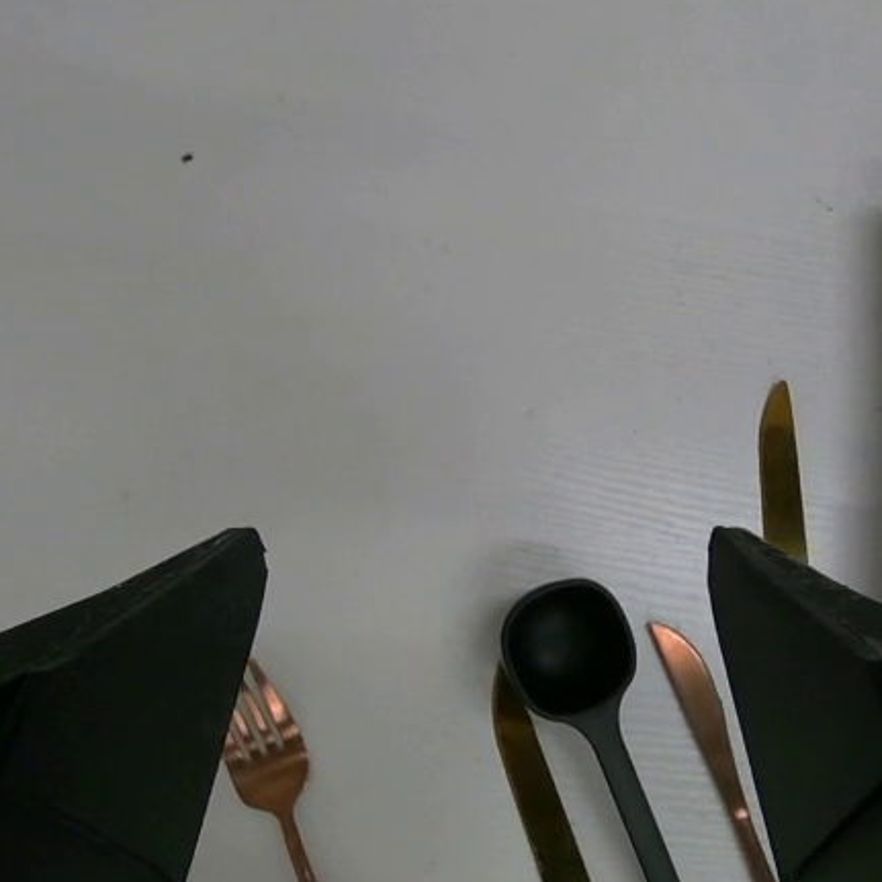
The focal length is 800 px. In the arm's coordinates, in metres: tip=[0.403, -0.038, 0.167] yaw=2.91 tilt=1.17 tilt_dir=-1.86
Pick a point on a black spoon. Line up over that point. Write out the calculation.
Black spoon: pixel (567, 635)
Spot straight below the gripper: (446, 615)
Offset right in the image ≈ 0.043 m
Offset up in the image ≈ -0.008 m
Image right, in the arm's axes = (cos(yaw), sin(yaw)) = (cos(2.91), sin(2.91)) = (-0.973, 0.230)
Image up, in the arm's axes = (-sin(yaw), cos(yaw)) = (-0.230, -0.973)
Move = offset right × image right + offset up × image up = 0.043 × (-0.973, 0.230) + (-0.008) × (-0.230, -0.973) = (-0.040, 0.018) m
New position = tip + move = (0.403, -0.038) + (-0.040, 0.018) = (0.363, -0.020) m
Length of the move = √((-0.040)² + 0.018²) = 0.044 m
Lined up already (within 0.02 m)? 0.044 ≥ 0.02, so no
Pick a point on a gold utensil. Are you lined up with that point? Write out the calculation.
Gold utensil: pixel (553, 844)
Spot straight below the gripper: (446, 615)
Offset right in the image ≈ 0.039 m
Offset up in the image ≈ -0.079 m
Image right, in the arm's axes = (cos(yaw), sin(yaw)) = (cos(2.91), sin(2.91)) = (-0.973, 0.230)
Image up, in the arm's axes = (-sin(yaw), cos(yaw)) = (-0.230, -0.973)
Move = offset right × image right + offset up × image up = 0.039 × (-0.973, 0.230) + (-0.079) × (-0.230, -0.973) = (-0.020, 0.086) m
New position = tip + move = (0.403, -0.038) + (-0.020, 0.086) = (0.383, 0.048) m
Length of the move = √((-0.020)² + 0.086²) = 0.088 m
Lined up (within 0.02 m)? 0.088 ≥ 0.02, so no
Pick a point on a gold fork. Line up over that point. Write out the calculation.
Gold fork: pixel (267, 758)
Spot straight below the gripper: (446, 615)
Offset right in the image ≈ -0.062 m
Offset up in the image ≈ -0.048 m
Image right, in the arm's axes = (cos(yaw), sin(yaw)) = (cos(2.91), sin(2.91)) = (-0.973, 0.230)
Image up, in the arm's axes = (-sin(yaw), cos(yaw)) = (-0.230, -0.973)
Move = offset right × image right + offset up × image up = -0.062 × (-0.973, 0.230) + (-0.048) × (-0.230, -0.973) = (0.071, 0.032) m
New position = tip + move = (0.403, -0.038) + (0.071, 0.032) = (0.474, -0.006) m
Length of the move = √(0.071² + 0.032²) = 0.078 m
Lined up already (within 0.02 m)? 0.078 ≥ 0.02, so no
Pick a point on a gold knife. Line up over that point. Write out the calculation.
Gold knife: pixel (780, 471)
Spot straight below the gripper: (446, 615)
Offset right in the image ≈ 0.134 m
Offset up in the image ≈ 0.057 m
Image right, in the arm's axes = (cos(yaw), sin(yaw)) = (cos(2.91), sin(2.91)) = (-0.973, 0.230)
Image up, in the arm's axes = (-sin(yaw), cos(yaw)) = (-0.230, -0.973)
Move = offset right × image right + offset up × image up = 0.134 × (-0.973, 0.230) + 0.057 × (-0.230, -0.973) = (-0.143, -0.025) m
New position = tip + move = (0.403, -0.038) + (-0.143, -0.025) = (0.260, -0.063) m
Length of the move = √((-0.143)² + (-0.025)²) = 0.145 m
Lined up already (within 0.02 m)? 0.145 ≥ 0.02, so no
